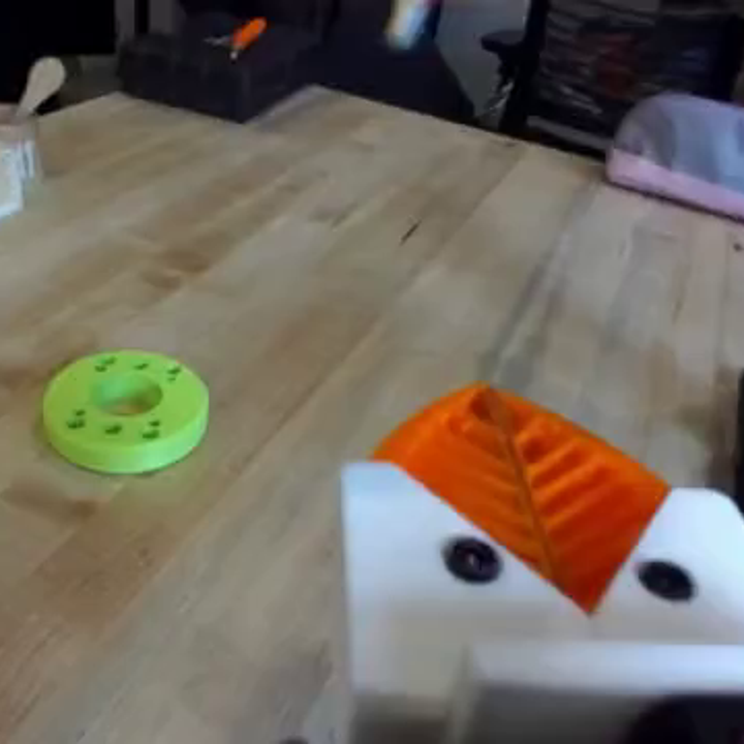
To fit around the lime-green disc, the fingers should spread nine centimetres.
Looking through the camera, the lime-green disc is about forty-three centimetres away.
